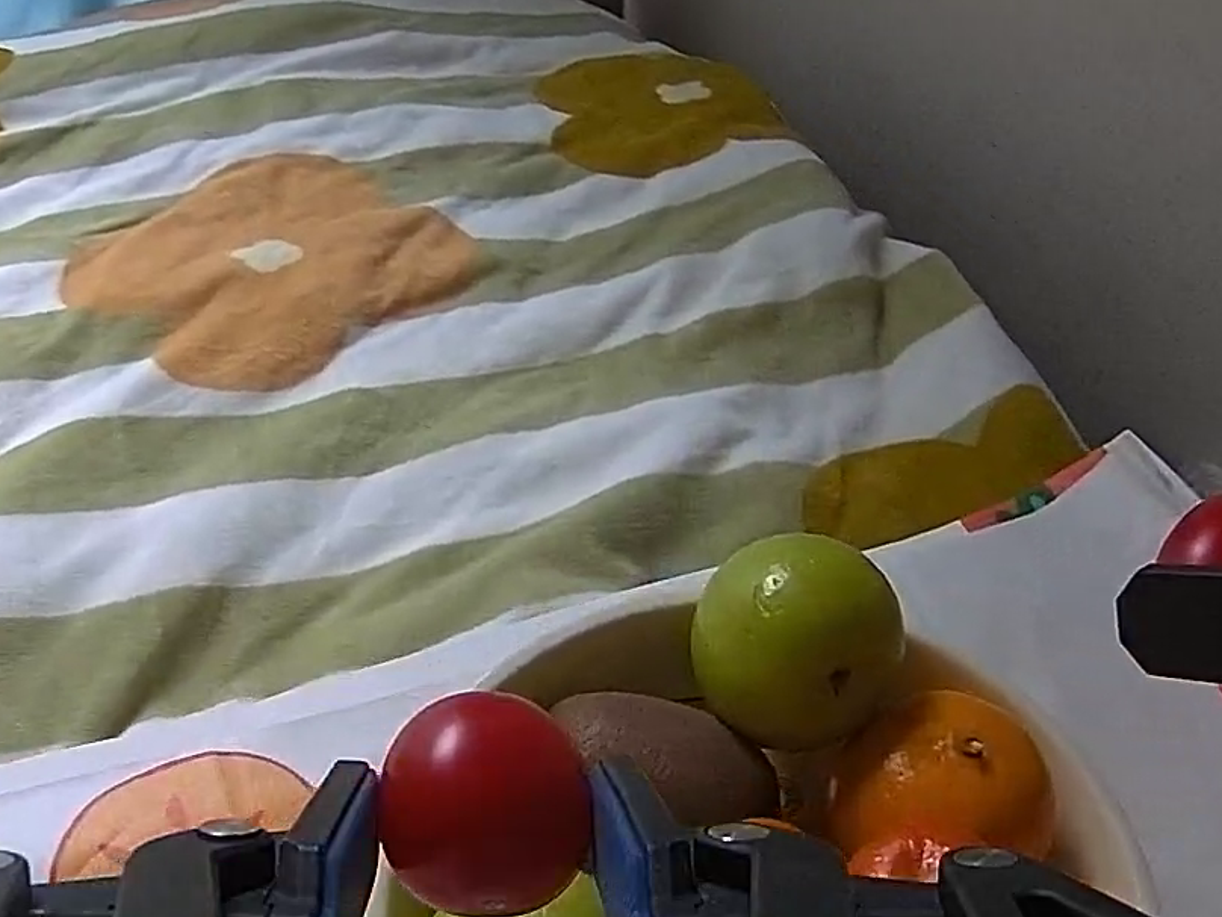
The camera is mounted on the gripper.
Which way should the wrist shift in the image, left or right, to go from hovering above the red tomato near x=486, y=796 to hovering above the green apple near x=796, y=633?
right
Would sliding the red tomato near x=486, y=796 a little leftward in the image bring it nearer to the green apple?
no
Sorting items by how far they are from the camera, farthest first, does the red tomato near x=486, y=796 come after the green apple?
yes
